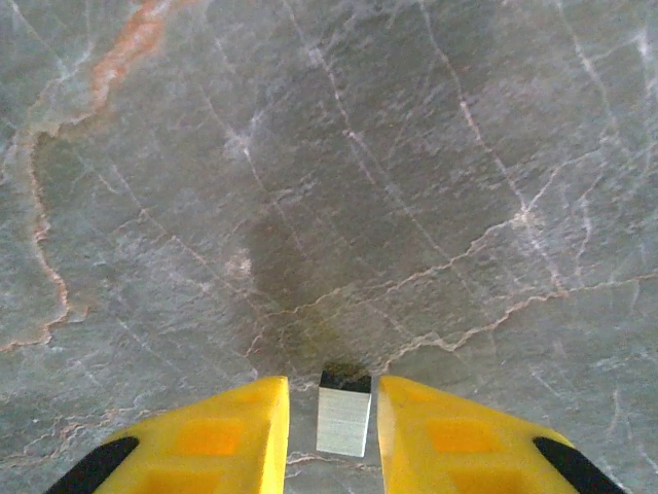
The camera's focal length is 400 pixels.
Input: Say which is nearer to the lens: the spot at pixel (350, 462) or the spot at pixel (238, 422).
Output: The spot at pixel (238, 422).
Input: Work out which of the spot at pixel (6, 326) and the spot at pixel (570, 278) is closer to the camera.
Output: The spot at pixel (570, 278).
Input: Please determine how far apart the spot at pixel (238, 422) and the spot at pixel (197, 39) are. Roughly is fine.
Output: 7 centimeters.
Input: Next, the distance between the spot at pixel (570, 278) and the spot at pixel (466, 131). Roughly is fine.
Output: 4 centimeters.
